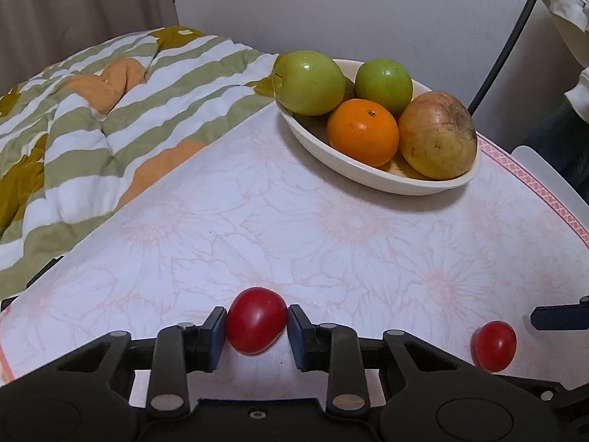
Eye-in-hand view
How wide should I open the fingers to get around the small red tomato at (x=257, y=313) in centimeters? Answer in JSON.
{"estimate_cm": 2.9}
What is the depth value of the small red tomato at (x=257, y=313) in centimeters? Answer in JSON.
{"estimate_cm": 14.8}
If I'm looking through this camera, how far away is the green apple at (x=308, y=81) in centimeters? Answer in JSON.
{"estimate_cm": 19.3}
